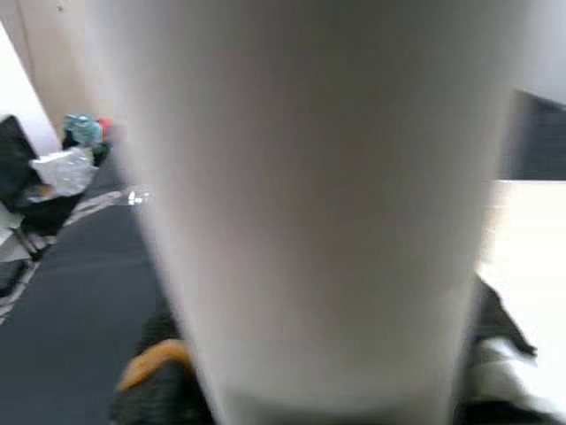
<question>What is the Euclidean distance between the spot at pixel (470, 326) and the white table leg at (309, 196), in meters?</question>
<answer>about 0.041 m</answer>
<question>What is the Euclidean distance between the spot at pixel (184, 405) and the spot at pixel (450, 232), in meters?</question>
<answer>about 0.056 m</answer>
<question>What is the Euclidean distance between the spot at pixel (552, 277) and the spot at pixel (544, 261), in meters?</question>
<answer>about 0.015 m</answer>
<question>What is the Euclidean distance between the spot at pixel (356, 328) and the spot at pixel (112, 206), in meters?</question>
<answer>about 0.474 m</answer>
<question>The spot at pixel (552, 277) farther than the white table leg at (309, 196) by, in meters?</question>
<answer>about 0.228 m</answer>
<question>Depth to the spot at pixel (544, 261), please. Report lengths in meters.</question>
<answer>about 0.285 m</answer>
